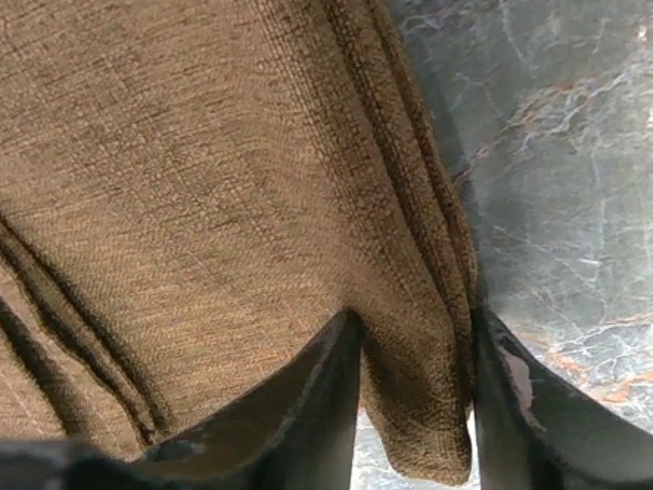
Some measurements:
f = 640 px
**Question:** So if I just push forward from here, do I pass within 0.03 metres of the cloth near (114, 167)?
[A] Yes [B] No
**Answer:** [B] No

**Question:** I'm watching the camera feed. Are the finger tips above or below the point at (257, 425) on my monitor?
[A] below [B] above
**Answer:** [B] above

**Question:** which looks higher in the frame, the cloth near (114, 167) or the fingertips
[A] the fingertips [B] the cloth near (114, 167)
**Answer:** [B] the cloth near (114, 167)

